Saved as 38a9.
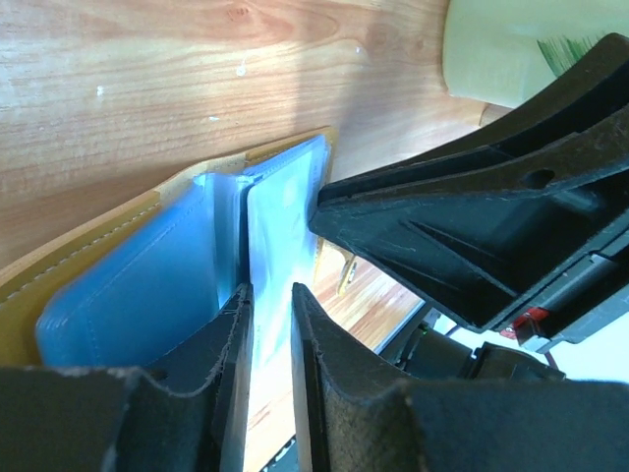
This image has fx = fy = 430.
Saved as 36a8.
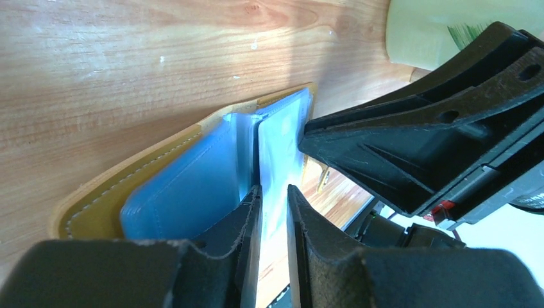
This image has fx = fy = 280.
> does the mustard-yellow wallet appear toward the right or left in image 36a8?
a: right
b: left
b
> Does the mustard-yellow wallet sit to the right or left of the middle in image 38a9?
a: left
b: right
a
